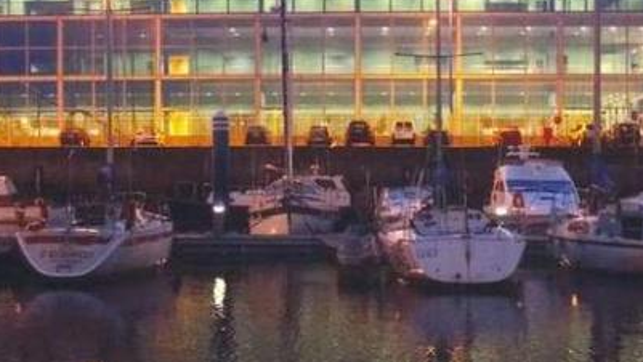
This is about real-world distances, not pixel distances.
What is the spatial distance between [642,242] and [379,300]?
8686 mm

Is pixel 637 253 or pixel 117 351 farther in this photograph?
pixel 637 253

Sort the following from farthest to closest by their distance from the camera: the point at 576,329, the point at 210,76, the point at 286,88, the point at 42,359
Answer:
the point at 210,76 → the point at 286,88 → the point at 576,329 → the point at 42,359

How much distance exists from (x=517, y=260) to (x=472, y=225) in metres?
1.47

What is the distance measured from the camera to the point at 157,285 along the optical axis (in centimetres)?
2937

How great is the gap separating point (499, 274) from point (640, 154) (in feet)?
73.8

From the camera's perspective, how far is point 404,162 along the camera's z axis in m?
47.1

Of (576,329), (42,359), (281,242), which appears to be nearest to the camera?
(42,359)

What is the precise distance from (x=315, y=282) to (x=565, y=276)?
24.1ft

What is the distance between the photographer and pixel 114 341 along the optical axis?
66.2ft

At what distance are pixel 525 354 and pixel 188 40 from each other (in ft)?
161

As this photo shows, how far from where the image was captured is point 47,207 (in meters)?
37.0

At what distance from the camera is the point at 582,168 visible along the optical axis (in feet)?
154

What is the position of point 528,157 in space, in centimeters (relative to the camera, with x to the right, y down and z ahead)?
(801, -89, 4194)

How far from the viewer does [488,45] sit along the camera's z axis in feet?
217

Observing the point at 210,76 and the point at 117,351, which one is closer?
the point at 117,351

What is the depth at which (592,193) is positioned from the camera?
120 feet

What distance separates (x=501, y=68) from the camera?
65687mm

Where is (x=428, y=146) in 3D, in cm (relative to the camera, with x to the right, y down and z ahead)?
(434, -139, 4374)

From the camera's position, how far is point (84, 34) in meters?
64.4

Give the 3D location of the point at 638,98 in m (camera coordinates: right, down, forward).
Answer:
(19.20, -4.98, 65.79)

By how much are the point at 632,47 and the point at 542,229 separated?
33.4 m

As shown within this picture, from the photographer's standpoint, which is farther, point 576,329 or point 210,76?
point 210,76
